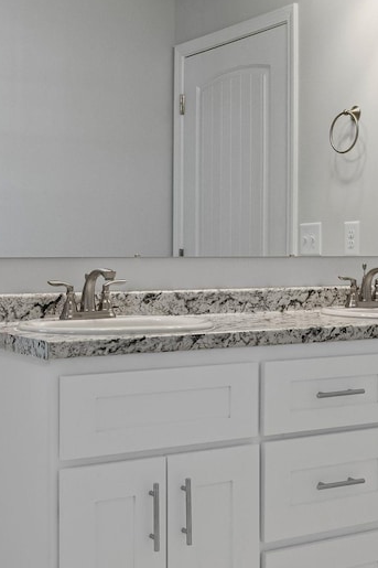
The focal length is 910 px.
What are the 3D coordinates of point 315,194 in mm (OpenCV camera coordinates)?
(400, -282, 2850)

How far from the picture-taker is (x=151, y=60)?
2539mm

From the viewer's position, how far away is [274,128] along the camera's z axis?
275cm

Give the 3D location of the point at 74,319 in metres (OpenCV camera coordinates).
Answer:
(-0.29, 0.09, 2.29)

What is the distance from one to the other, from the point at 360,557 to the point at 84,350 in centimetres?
92

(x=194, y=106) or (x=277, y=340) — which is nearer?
(x=277, y=340)

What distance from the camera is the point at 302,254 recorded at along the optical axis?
9.25 feet

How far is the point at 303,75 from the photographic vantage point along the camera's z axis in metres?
2.82

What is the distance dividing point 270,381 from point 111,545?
0.51 m

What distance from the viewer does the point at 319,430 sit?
218 centimetres

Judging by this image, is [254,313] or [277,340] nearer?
[277,340]

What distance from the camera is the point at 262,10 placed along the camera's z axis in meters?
2.73

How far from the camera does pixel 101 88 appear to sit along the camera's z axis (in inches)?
97.5

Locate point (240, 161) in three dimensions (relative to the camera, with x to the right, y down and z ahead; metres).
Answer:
(0.15, -0.36, 2.68)

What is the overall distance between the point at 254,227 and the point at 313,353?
649mm

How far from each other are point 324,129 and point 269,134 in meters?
0.24

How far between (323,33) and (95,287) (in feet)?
3.75

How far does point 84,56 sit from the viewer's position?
244cm

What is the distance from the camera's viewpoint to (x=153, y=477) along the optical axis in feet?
6.38

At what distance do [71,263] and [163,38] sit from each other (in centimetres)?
69
